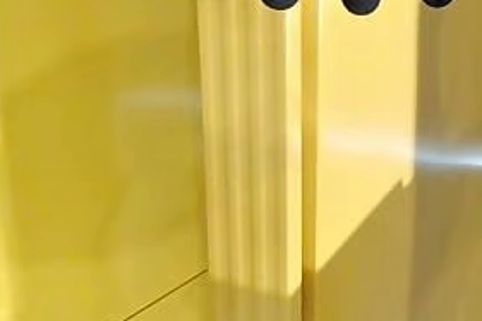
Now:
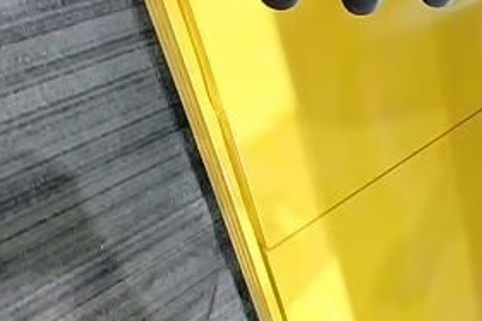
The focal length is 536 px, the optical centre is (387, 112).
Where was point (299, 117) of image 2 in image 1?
[15, 266]
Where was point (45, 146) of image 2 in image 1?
out of view
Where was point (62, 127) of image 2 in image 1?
out of view
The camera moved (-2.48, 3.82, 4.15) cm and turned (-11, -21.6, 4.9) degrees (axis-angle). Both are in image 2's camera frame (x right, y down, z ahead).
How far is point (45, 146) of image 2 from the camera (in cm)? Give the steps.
In image 1: out of view, so can't triangulate
Estimated depth ≈ 48.0 cm
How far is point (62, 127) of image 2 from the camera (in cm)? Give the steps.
In image 1: out of view, so can't triangulate
Estimated depth ≈ 48.6 cm
